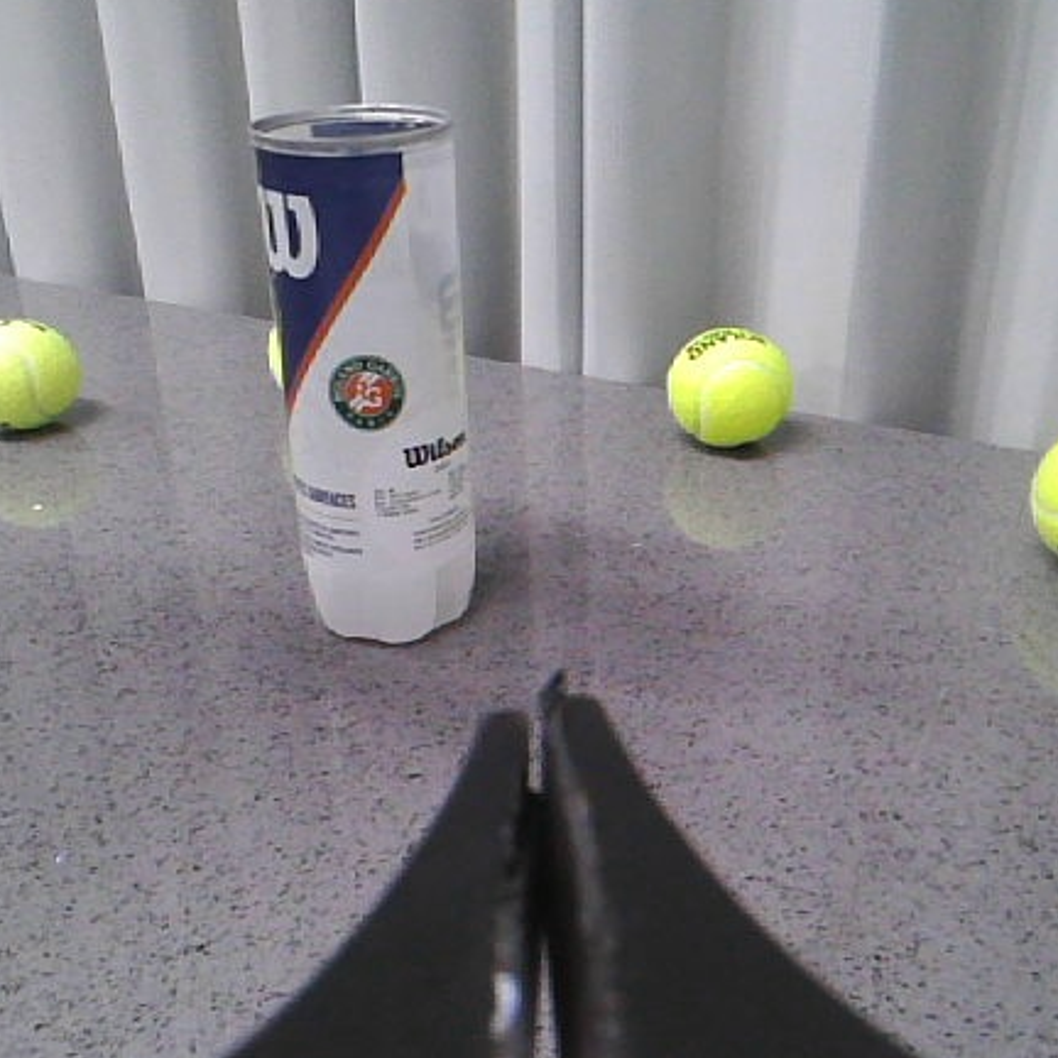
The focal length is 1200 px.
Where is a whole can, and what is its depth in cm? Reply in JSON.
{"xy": [371, 371], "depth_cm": 44.6}
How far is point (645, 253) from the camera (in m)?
0.744
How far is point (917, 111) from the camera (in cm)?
65.0
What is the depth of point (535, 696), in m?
0.470
